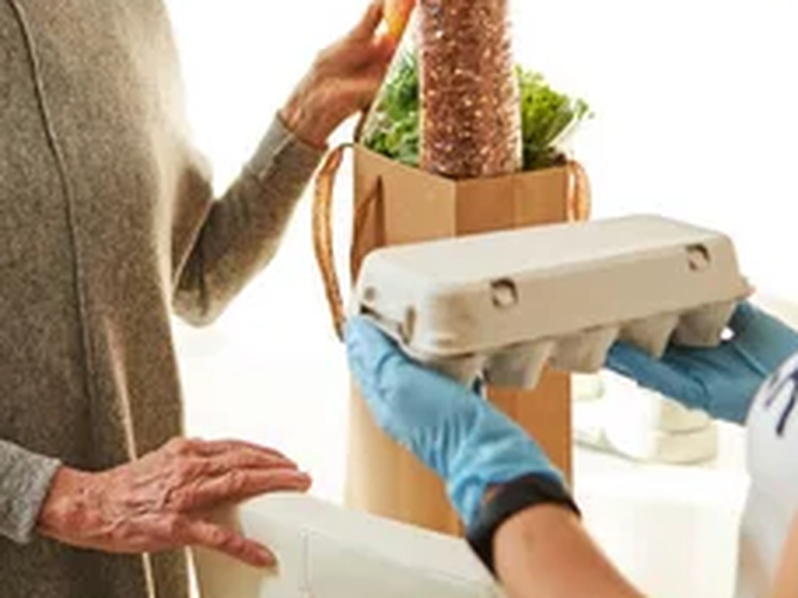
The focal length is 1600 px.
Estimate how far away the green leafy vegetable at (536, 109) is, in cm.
160.5
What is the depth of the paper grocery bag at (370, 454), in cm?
154.1
